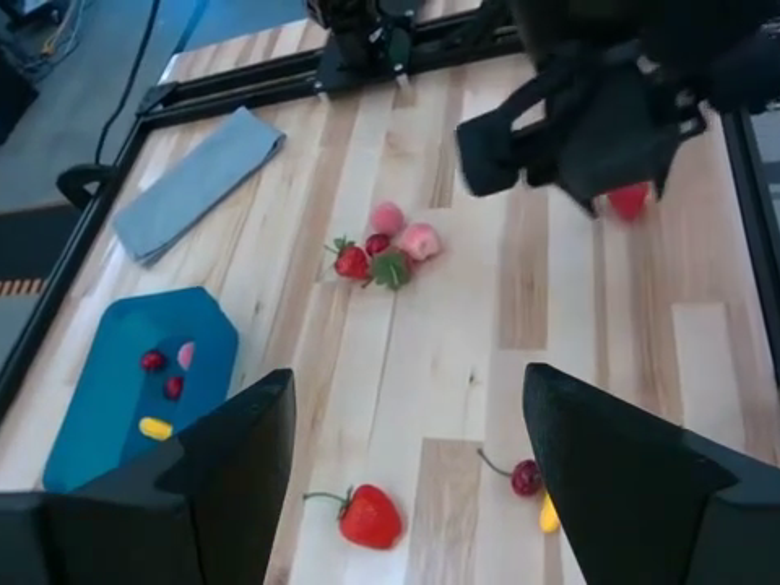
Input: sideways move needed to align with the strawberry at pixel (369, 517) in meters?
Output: 0.003m left
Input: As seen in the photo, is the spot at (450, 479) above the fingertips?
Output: no
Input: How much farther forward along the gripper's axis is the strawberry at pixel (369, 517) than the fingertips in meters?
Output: 0.192m
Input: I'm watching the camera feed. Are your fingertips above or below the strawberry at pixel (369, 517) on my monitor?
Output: above
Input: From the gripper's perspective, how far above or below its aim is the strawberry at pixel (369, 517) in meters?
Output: 0.210m down
